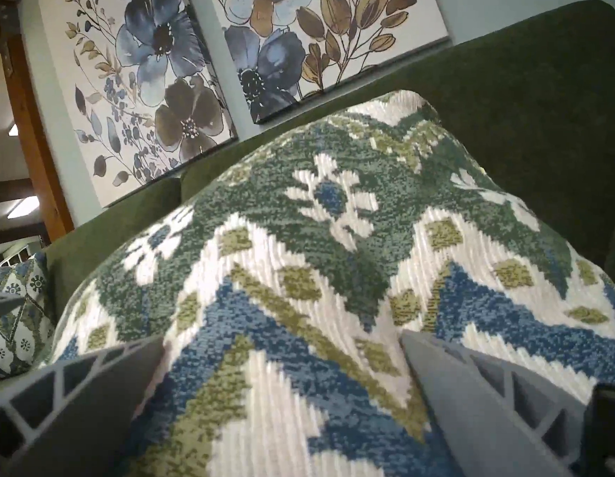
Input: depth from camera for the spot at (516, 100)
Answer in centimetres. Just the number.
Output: 50.6
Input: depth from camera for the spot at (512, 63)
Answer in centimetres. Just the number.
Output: 52.0
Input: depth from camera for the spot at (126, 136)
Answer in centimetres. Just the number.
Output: 132.0
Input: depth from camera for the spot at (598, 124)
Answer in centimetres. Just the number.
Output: 44.6
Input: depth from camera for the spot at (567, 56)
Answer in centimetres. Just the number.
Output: 48.1
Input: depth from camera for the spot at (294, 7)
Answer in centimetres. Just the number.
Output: 95.4
